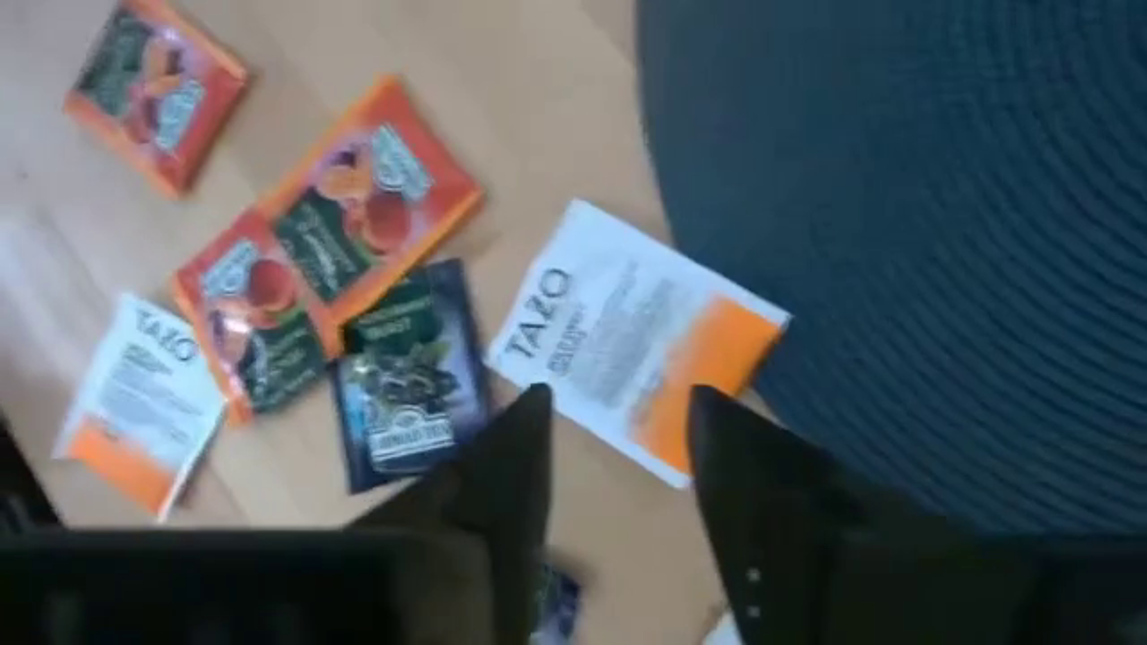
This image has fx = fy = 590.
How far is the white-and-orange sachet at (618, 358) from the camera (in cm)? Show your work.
Actual span ≈ 6.6 cm
Edge pixels: (579, 423), (683, 255)
Span in the image = √((683 - 579)² + (423 - 255)²) = 198 px
Depth = focal length · actual span / span in the image = 590 · 6.6 / 198 = 19.7 cm
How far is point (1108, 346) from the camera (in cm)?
15.7
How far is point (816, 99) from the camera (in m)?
0.176
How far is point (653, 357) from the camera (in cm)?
19.1
